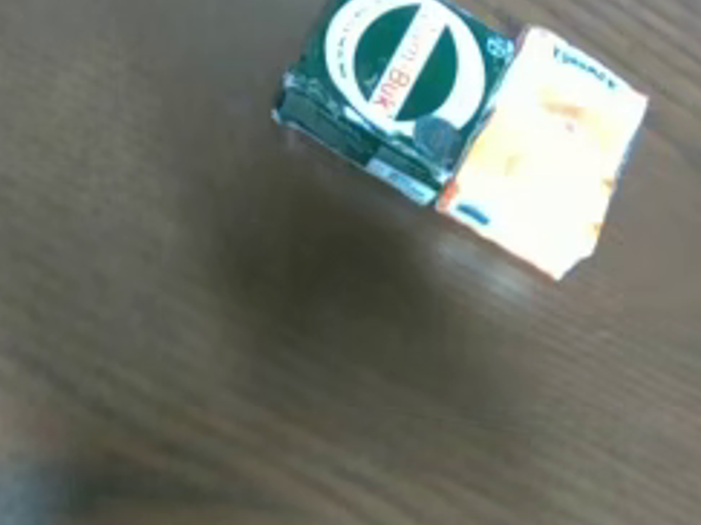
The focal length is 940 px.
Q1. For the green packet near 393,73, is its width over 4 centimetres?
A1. Yes.

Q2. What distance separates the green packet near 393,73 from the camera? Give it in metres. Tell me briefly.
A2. In this image, the depth of the green packet near 393,73 is roughly 0.306 metres.

